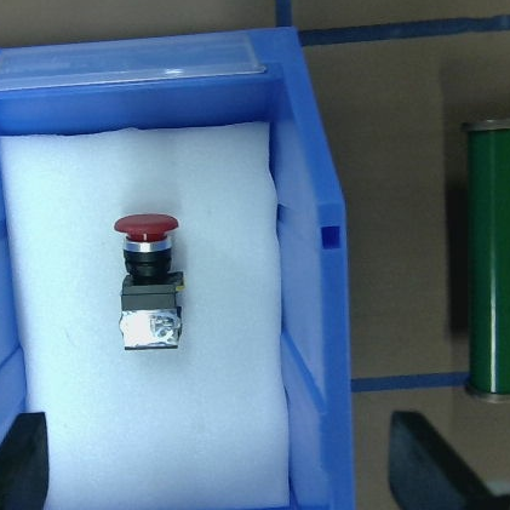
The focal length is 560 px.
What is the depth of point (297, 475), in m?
0.334
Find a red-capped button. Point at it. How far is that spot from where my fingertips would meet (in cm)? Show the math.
Where the fingertips would meet: pixel (223, 422), depth ≈ 16.0 cm
Red-capped button: pixel (145, 225), depth ≈ 32.7 cm
Ahead = object depth - fingertip depth = 32.7 - 16.0 = 16.7 cm
Right of the fingertips ≈ -3.3 cm
Down from the fingertips ≈ -5.4 cm
Straight-line distance = √(ahead² + right² + down²) = √(16.7² + (-3.3)² + (-5.4)²) = 17.9 cm
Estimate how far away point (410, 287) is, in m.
0.385
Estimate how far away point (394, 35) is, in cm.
36.4
